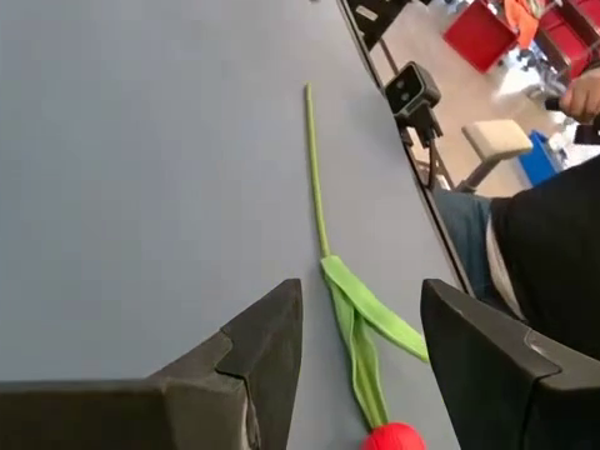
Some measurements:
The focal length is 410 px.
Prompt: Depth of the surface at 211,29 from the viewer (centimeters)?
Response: 34.2 centimeters.

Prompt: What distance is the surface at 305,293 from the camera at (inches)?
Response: 9.2 inches.

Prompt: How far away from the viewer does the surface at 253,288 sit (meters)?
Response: 0.219 meters.

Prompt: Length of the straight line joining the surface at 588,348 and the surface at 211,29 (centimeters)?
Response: 49.1 centimeters.

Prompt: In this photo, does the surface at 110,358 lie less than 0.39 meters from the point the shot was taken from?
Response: Yep.

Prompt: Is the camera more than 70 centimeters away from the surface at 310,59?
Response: Nope.

